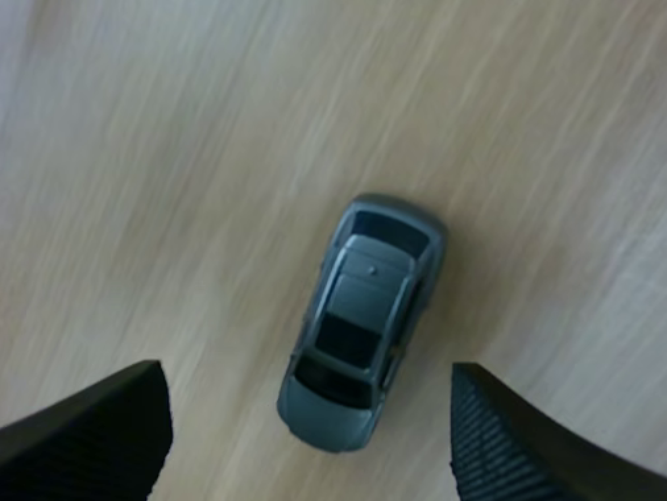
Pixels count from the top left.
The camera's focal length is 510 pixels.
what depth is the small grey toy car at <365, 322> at approx. 11.7 centimetres
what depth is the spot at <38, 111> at approx. 14.3 centimetres
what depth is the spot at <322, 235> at approx. 13.5 centimetres
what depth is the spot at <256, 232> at approx. 13.8 centimetres
